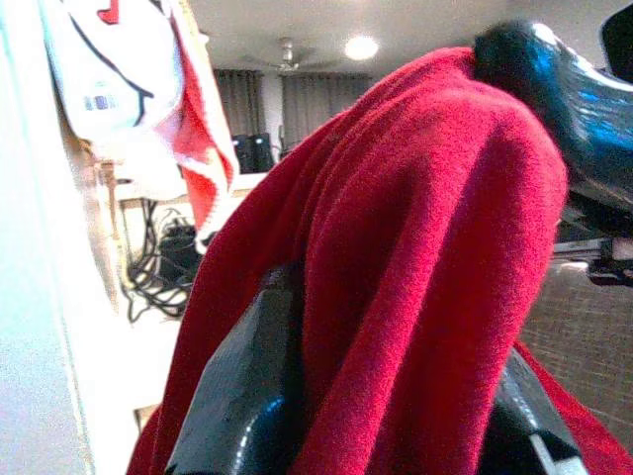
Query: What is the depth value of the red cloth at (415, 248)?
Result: 2 inches
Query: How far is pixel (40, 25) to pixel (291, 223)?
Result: 16 inches
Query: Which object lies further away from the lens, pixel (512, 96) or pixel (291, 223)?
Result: pixel (291, 223)
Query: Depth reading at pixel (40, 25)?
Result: 14 inches
